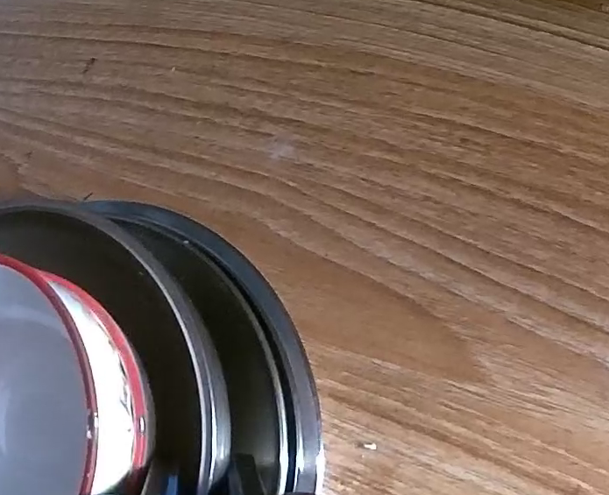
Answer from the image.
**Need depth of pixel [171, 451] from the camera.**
The depth is 13.3 centimeters.

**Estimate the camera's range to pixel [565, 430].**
About 18.9 centimeters.

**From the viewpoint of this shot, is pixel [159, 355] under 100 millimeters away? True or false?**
false

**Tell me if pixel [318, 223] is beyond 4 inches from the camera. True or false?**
true

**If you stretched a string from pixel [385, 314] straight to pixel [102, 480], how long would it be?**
Best guess: 12.1 centimeters.

